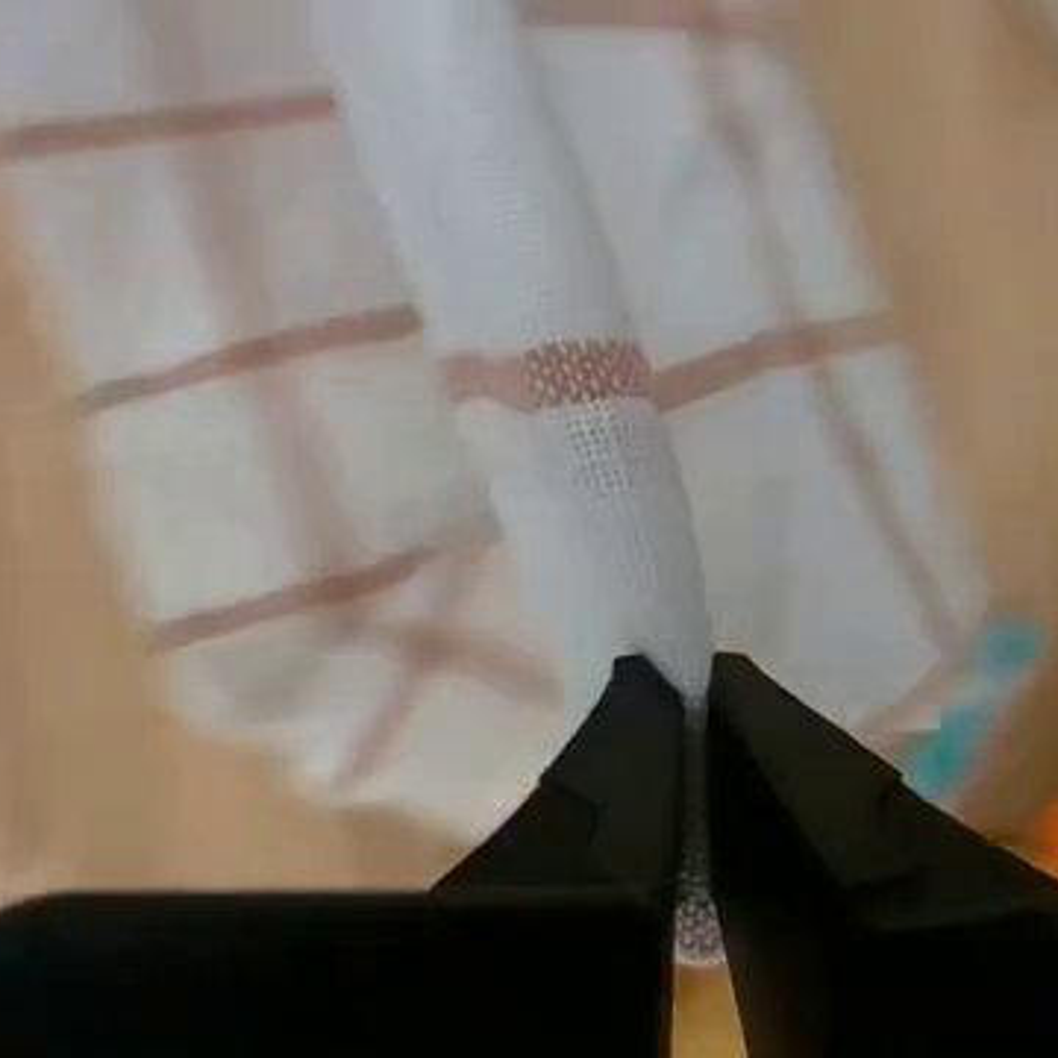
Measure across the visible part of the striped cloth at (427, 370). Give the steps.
Real span ≈ 20.4 cm
Edges: (99, 476), (851, 235)
Span in the image = √((851 − 99)² + (476 − 235)²) = 790 px
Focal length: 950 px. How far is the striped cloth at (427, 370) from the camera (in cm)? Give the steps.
Depth = focal length × real span ÷ span in the image = 950 × 20.4 ÷ 790 = 24.5 cm
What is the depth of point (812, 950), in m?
0.061
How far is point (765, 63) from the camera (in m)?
0.234
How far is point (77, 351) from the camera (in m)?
0.251
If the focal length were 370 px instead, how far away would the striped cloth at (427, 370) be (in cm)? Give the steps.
Depth = focal length × real span ÷ span in the image = 370 × 20.4 ÷ 790 = 9.6 cm
